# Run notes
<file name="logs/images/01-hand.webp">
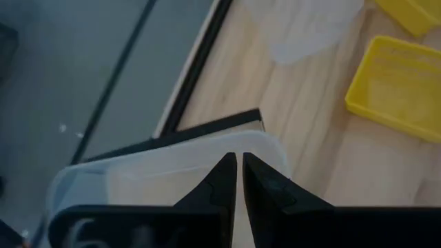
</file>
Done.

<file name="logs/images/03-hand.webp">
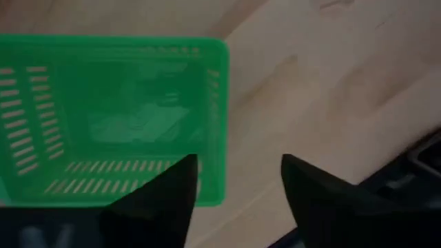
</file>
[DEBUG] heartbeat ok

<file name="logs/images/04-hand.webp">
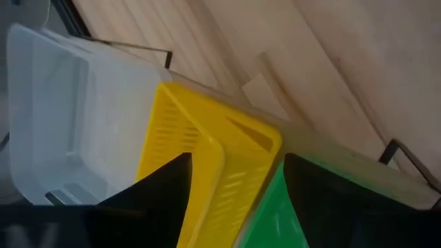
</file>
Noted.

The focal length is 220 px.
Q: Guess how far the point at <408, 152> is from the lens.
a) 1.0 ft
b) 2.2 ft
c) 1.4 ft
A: a
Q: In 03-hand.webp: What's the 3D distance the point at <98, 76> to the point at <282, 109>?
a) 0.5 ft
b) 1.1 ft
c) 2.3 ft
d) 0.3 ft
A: a
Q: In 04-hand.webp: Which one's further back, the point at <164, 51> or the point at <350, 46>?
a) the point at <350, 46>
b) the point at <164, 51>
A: b
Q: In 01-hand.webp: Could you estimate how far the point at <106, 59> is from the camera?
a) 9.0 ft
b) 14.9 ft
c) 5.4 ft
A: c
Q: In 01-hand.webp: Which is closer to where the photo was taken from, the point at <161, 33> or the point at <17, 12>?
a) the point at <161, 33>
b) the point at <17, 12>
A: a
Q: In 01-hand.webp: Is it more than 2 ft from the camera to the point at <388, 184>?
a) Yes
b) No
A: b
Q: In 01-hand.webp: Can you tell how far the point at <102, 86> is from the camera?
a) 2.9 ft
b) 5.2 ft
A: b
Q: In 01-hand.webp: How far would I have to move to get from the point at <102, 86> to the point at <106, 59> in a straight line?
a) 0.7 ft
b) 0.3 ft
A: a
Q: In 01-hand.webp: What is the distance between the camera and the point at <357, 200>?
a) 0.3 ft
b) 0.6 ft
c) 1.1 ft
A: c
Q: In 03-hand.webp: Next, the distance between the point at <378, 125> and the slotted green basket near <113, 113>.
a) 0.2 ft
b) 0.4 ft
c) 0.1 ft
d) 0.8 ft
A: d
